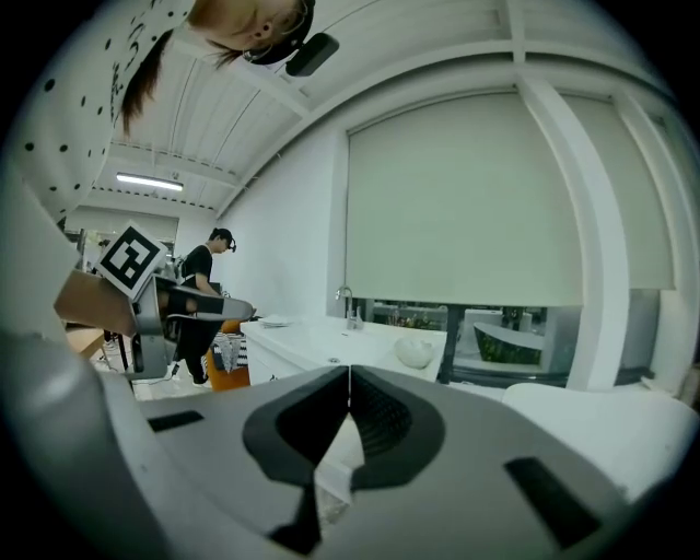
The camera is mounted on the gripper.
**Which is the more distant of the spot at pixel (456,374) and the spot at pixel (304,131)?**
the spot at pixel (304,131)

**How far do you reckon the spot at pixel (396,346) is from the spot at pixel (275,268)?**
roughly 1.390 m

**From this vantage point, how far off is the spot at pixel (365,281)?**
roughly 1.153 m

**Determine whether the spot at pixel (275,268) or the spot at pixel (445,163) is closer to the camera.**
the spot at pixel (445,163)

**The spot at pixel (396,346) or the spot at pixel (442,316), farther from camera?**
the spot at pixel (442,316)

